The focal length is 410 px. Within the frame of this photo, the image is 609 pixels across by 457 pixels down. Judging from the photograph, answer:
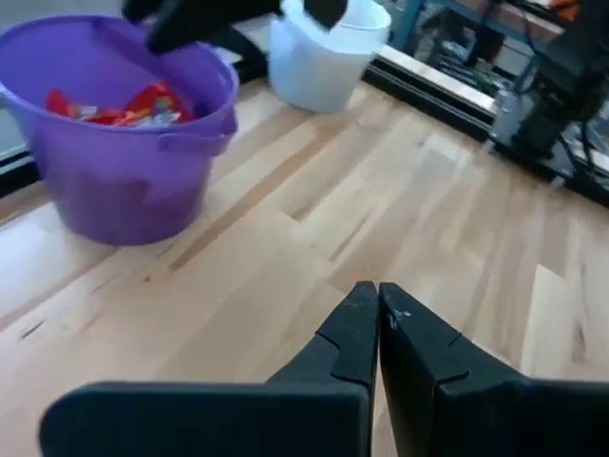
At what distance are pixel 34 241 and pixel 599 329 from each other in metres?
0.487

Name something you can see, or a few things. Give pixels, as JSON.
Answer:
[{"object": "purple cup", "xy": [112, 121]}]

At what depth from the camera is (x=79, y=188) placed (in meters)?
0.281

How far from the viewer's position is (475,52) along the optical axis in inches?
110.72

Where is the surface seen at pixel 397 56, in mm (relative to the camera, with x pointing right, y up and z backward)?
(164, 301, -708)

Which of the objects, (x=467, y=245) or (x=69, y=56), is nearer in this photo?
(x=69, y=56)

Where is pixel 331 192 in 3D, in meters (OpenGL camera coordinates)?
(0.029, 0.037, -0.422)

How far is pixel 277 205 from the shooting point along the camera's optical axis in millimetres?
391

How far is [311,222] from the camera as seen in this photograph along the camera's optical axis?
0.385 meters

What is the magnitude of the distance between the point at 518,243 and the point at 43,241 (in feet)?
1.445

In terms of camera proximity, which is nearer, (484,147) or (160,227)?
(160,227)

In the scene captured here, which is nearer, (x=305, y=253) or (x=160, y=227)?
(x=160, y=227)

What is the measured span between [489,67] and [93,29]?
3076 millimetres

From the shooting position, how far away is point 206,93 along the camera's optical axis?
0.358 metres

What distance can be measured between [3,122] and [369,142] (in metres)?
1.680

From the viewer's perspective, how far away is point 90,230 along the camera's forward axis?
0.312 meters

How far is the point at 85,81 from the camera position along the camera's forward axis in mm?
329

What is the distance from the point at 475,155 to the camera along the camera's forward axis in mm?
550
